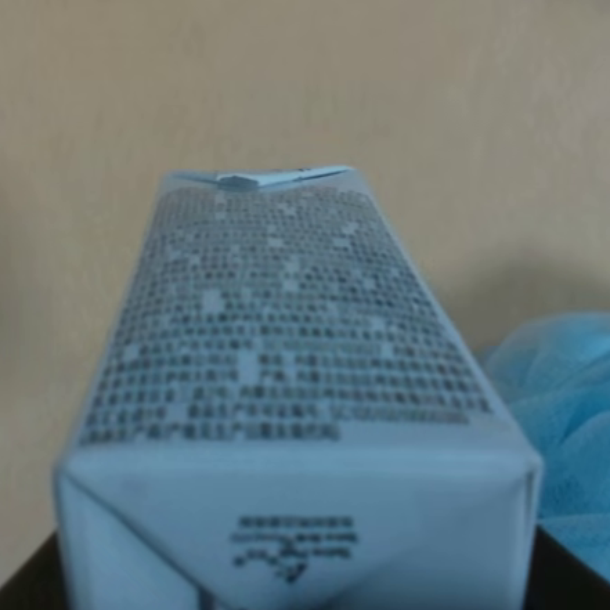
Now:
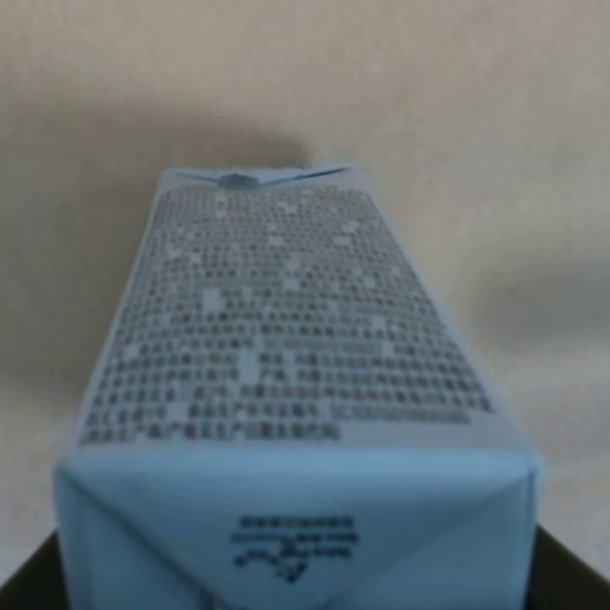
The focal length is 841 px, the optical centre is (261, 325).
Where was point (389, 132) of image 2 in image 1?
[86, 369]
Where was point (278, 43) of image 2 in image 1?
[12, 330]
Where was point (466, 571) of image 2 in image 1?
on the gripper
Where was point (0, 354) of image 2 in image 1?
out of view
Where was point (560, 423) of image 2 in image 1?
hidden
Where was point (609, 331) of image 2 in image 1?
hidden
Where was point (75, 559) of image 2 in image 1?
on the gripper
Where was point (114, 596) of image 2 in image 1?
on the gripper
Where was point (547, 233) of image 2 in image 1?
hidden
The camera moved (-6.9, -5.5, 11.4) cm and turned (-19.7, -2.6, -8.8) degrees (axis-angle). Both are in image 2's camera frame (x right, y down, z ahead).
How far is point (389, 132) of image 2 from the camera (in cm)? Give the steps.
Match in image 1: (86, 369)
Lens distortion: small
Corrected for the turn = (86, 369) rotated by (19.7, 2.6, 8.8) degrees = (136, 48)
Shift in x = 136 - 389 = -253 px
Pixels from centre = 136 - 261 = -125 px
Depth = (focal length * move right - pixels from centre * move ahead) / shift = (841 * (-6.9) - (-125) * 11.4) / (-253) = (-5802.9 - (-1425)) / (-253) = -4377.9 / (-253) = 17.3 cm
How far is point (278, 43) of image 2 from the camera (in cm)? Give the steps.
Match in image 1: (12, 330)
Lens distortion: small
Corrected for the turn = (12, 330) rotated by (19.7, 2.6, 8.8) degrees = (63, -6)
Shift in x = 63 - 278 = -215 px
Pixels from centre = 63 - 261 = -198 px
Depth = (focal length * move right - pixels from centre * move ahead) / shift = (841 * (-6.9) - (-198) * 11.4) / (-215) = (-5802.9 - (-2257.2)) / (-215) = -3545.7 / (-215) = 16.5 cm
